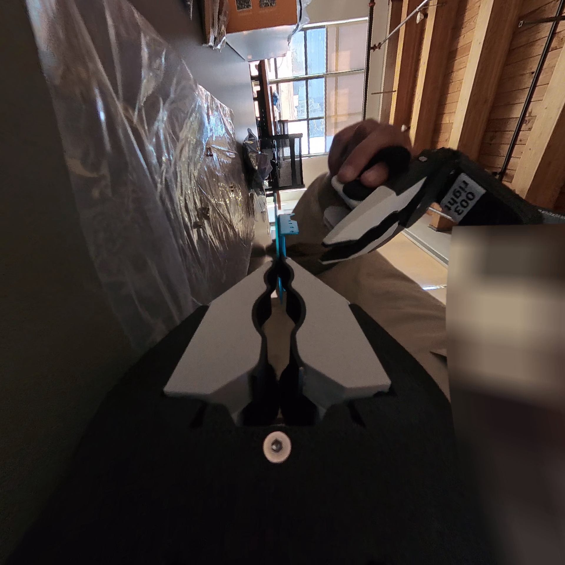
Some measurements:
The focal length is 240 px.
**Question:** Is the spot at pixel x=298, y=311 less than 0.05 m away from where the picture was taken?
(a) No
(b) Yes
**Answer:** (a)

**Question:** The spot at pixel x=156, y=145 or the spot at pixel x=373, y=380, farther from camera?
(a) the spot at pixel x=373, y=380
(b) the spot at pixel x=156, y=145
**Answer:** (b)

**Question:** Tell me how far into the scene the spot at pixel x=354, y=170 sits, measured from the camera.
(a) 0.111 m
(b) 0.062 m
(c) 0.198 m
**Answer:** (c)

